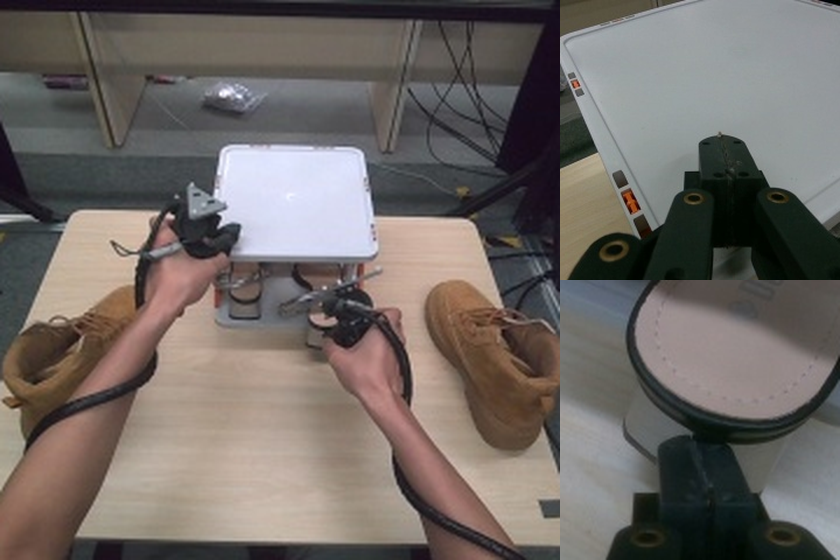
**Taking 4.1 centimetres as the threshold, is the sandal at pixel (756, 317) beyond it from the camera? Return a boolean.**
True

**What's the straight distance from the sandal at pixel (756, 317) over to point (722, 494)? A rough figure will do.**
4 centimetres.

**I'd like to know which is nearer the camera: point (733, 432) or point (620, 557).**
Point (620, 557).

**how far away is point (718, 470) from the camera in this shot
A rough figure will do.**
9 centimetres.

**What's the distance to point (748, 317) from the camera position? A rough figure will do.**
10 centimetres.

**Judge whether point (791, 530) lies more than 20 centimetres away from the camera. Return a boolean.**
False

